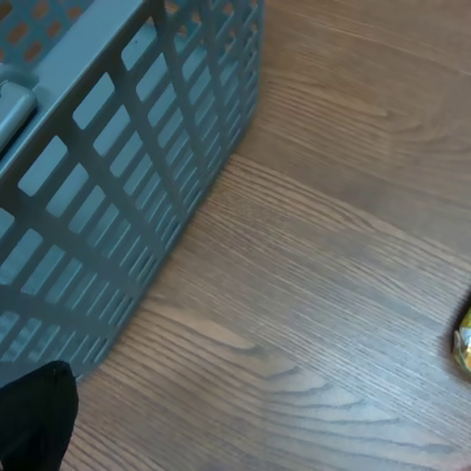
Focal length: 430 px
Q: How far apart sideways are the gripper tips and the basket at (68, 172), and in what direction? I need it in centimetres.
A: left by 10.4
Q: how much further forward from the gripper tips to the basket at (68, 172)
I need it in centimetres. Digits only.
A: 12.2
